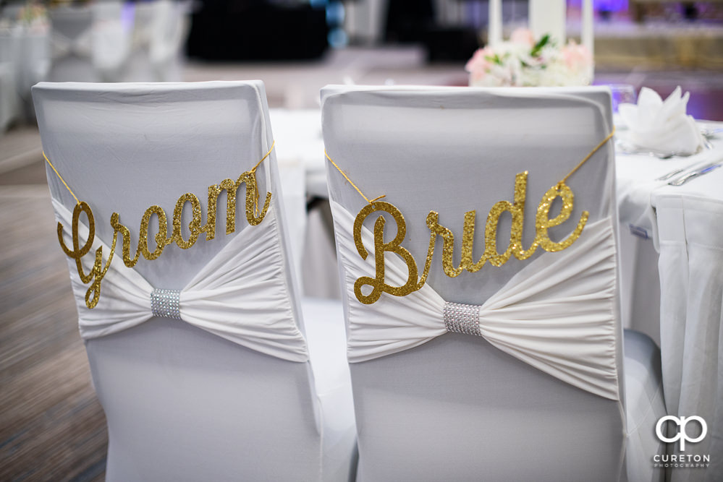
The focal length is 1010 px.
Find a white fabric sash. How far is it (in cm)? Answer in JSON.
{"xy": [512, 316], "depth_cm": 143.4}
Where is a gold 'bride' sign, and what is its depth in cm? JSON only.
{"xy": [465, 236], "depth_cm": 141.1}
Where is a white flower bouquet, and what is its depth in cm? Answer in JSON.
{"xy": [530, 63], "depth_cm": 204.6}
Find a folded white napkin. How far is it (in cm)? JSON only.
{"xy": [661, 123], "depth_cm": 187.8}
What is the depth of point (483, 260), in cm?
141.2
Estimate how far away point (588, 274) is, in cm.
140.3
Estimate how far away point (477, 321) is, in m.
1.44
